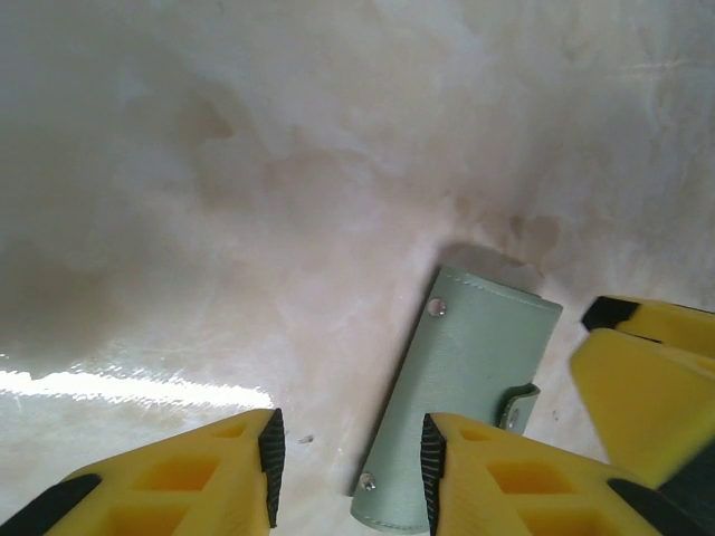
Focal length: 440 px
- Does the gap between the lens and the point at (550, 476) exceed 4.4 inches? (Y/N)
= N
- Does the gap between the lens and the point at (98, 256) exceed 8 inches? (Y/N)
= N
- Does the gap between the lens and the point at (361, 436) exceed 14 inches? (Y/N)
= N
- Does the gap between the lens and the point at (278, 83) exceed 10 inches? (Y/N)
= N
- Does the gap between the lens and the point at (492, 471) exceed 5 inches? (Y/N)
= N
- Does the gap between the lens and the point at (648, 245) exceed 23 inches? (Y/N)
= N
